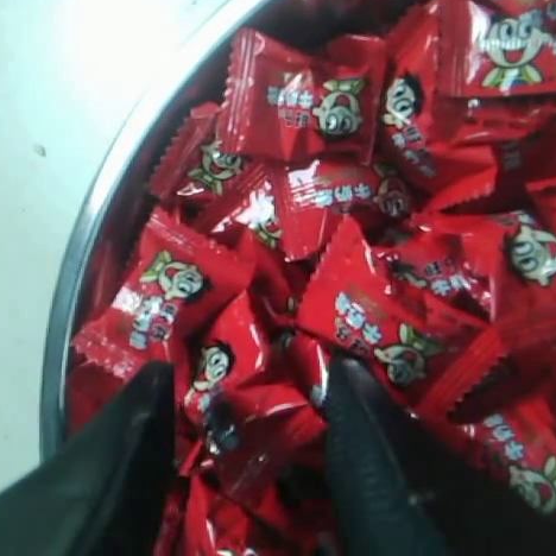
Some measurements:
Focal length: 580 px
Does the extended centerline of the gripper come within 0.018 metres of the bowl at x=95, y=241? No.
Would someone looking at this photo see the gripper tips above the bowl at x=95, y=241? No.
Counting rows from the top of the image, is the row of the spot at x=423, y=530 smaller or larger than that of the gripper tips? Larger.
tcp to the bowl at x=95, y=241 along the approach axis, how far 4.4 centimetres.
